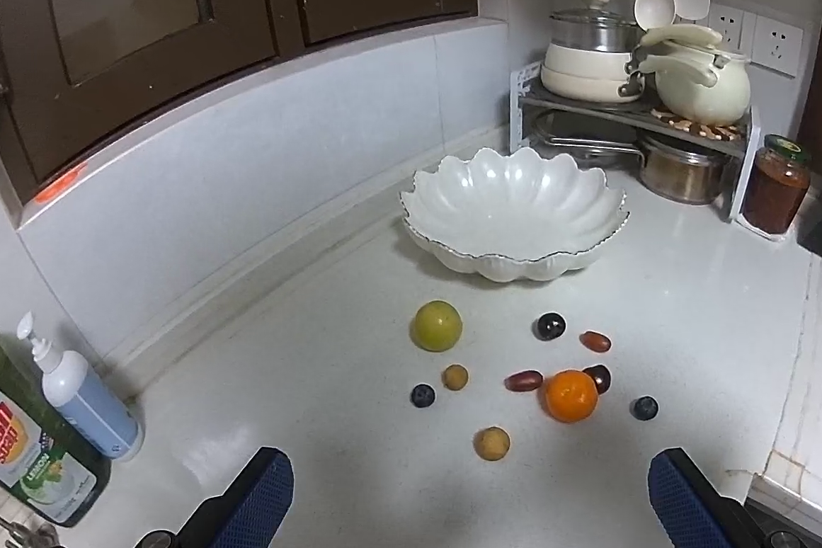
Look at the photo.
| the green-yellow fruit at pixel (438, 327) measured width | 5 cm |
| the white bowl at pixel (520, 215) z-depth | 59 cm |
